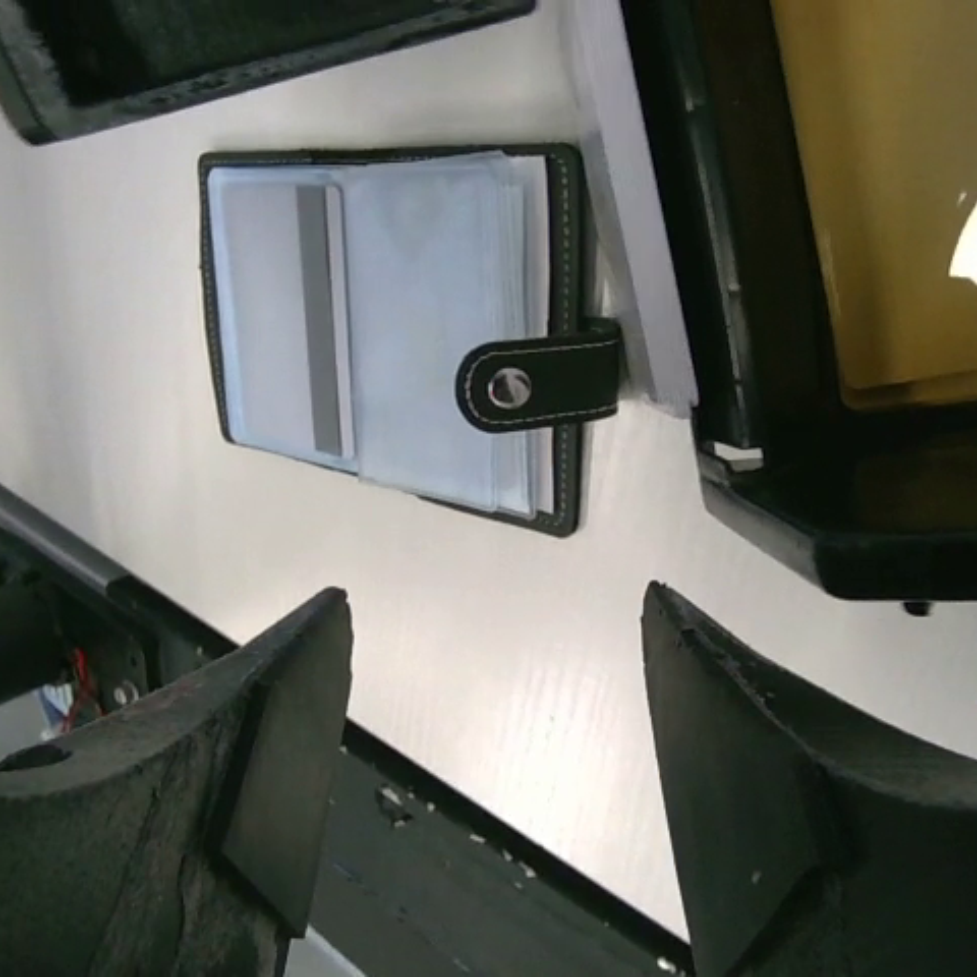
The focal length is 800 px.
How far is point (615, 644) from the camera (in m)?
0.233
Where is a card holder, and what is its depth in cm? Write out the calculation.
Location: (399, 336)
Opposite edges: (407, 150), (415, 492)
Span in the image = sqrt((415 - 407)^2 + (492 - 150)^2) = 342 px
Physical span ≈ 10.1 cm
Distance from the camera = focal length * physical span / span in the image = 800 * 10.1 / 342 = 23.6 cm
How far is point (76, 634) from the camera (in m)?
0.433
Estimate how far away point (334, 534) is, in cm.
29.8
